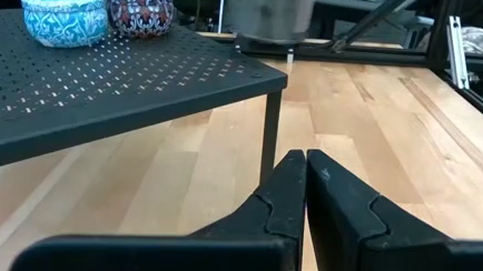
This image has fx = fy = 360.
Sweeping the gripper from the image's left edge toward its right edge, which object does it meet first, the blue cup at [67, 14] or the purple cup at [140, 10]?

The blue cup.

Which way would a fan aimed from the blue cup at [67, 14] at the purple cup at [140, 10] push the air, left or right as seen by the camera?

Right.

